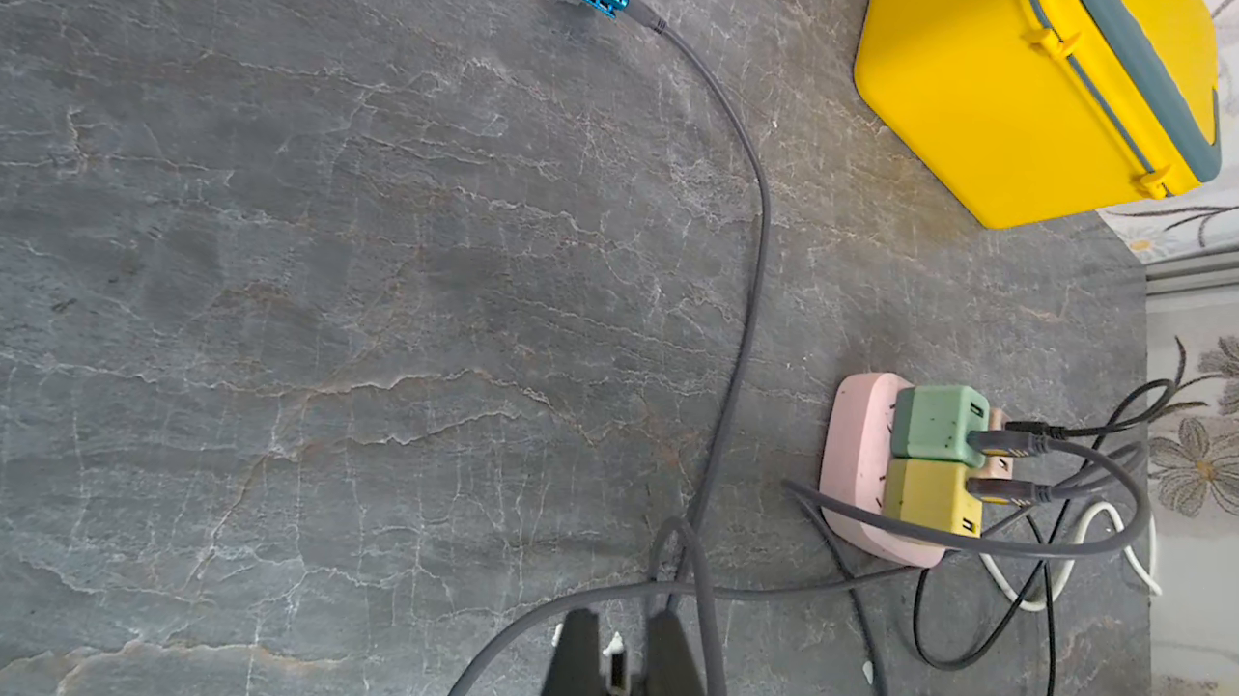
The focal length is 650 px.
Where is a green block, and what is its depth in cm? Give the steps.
Position in the image: (940, 413)
Opposite edges: (936, 460), (944, 385)
Size in pixels = √((944 - 936)² + (460 - 385)²) = 75 px
True size ≈ 4.1 cm
Depth = focal length · true size / size in pixels = 650 · 4.1 / 75 = 35.5 cm
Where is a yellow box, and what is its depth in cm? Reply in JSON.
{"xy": [1036, 63], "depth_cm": 40.2}
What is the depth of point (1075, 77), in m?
0.40
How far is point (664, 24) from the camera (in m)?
0.38
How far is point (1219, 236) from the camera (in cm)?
75.0
